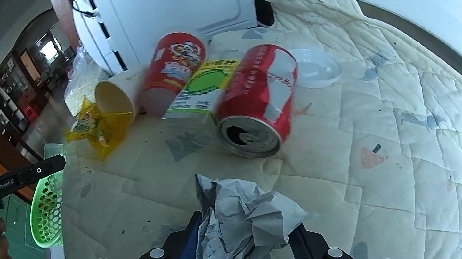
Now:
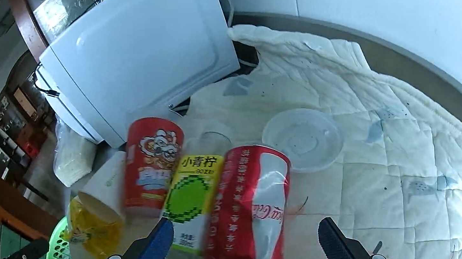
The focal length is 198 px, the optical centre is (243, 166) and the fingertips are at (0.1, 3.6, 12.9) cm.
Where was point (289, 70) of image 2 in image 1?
[300, 27]
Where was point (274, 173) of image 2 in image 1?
[286, 61]
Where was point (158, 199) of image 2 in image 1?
[178, 86]
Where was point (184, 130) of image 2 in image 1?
[207, 50]
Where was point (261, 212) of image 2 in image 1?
[275, 77]
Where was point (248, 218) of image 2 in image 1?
[264, 78]
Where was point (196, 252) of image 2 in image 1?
[209, 113]
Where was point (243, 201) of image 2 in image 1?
[260, 68]
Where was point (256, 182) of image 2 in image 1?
[271, 61]
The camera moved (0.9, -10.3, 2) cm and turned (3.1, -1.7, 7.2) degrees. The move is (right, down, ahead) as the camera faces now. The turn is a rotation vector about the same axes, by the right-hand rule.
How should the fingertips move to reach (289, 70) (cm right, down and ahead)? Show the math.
Same point in image 1: (300, 27)
Lens distortion: too large to triangulate
Depth ≈ 27.9 cm
Right of the camera ≈ 7.2 cm
Down from the camera ≈ -15.2 cm
From the fingertips = (right, down, depth) - fingertips = (7.2, -15.2, 27.9) - (0.1, 3.6, 12.9) = (7.1, -18.8, 15.0) cm
If I closed now, would that point be between the fingertips? no
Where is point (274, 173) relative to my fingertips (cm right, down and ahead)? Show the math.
Same point in image 1: (286, 61)
Lens distortion: too large to triangulate
Depth ≈ 15.5 cm
Right of the camera = (x - centre x) × depth / focal length = (274 - 243) × 15.5 / 198 = 2.4 cm
Down from the camera = (y - centre y) × depth / focal length = (173 - 166) × 15.5 / 198 = 0.5 cm
From the fingertips = (right, down, depth) - fingertips = (2.4, 0.5, 15.5) - (0.1, 3.6, 12.9) = (2.3, -3.1, 2.6) cm
If I closed now, would that point be between the fingertips? no
